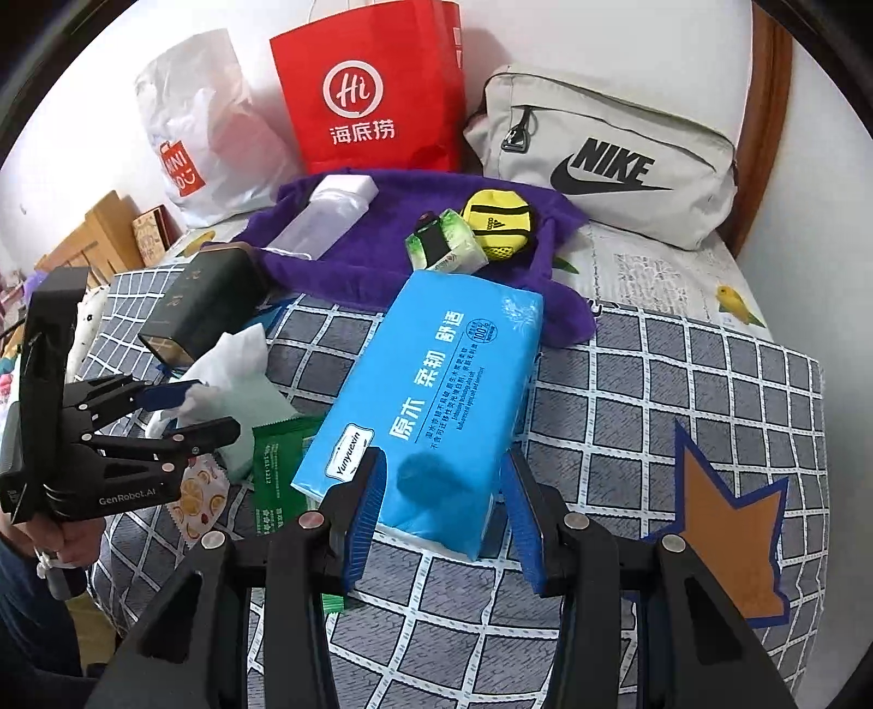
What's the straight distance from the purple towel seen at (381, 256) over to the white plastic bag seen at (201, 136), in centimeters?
33.4cm.
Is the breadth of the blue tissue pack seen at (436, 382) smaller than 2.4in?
No.
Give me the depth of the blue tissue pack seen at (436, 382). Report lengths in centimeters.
15.9cm.
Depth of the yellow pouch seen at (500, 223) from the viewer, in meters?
0.298m.
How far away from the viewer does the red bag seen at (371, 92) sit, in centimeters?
29.7cm.
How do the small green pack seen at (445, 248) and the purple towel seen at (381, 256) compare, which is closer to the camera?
The small green pack.
